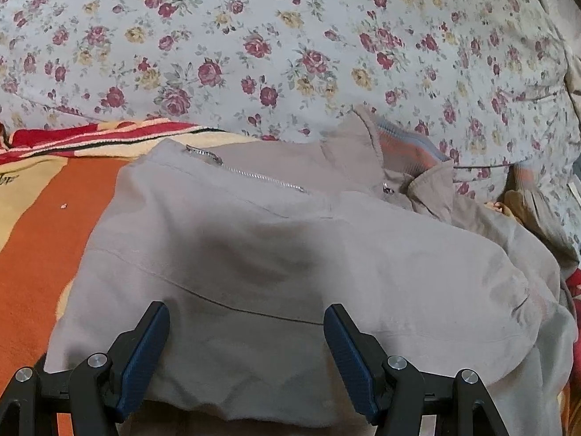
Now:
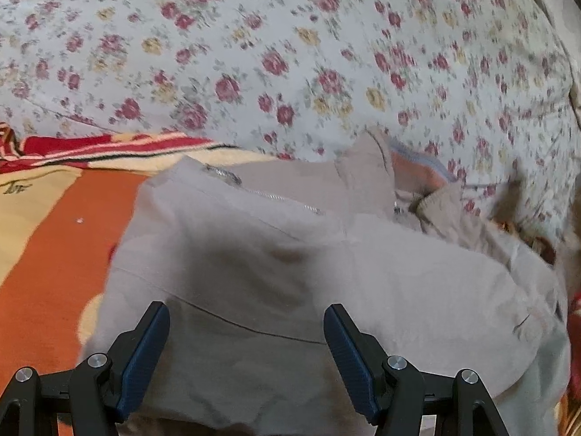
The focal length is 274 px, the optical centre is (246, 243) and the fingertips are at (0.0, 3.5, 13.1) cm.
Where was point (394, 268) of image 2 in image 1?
[382, 246]
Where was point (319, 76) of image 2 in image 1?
[302, 57]
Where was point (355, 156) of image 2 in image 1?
[341, 136]
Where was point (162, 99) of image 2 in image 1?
[146, 86]
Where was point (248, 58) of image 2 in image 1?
[230, 42]
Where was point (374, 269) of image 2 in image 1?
[361, 246]
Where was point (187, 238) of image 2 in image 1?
[167, 216]
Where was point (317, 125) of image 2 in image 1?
[301, 106]
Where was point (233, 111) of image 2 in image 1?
[217, 94]
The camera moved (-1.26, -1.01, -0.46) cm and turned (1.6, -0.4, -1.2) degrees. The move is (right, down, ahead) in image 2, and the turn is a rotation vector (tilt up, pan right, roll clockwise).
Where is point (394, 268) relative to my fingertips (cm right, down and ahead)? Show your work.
Match in image 1: (382, 246)
Lens distortion: too large to triangulate
Depth by eye ≈ 17.8 cm
Right of the camera ≈ 10.8 cm
Down from the camera ≈ 1.8 cm
From the fingertips = (right, down, depth) - fingertips = (10.8, 1.8, 17.8) - (0.0, 3.5, 13.1) = (10.8, -1.7, 4.7) cm
Between the fingers? no
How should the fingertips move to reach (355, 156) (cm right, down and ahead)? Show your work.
Match in image 1: (341, 136)
Lens distortion: too large to triangulate
Depth by eye ≈ 25.1 cm
Right of the camera ≈ 11.0 cm
Down from the camera ≈ -8.8 cm
From the fingertips = (right, down, depth) - fingertips = (11.0, -8.8, 25.1) - (0.0, 3.5, 13.1) = (11.0, -12.3, 12.0) cm
Between the fingers? no
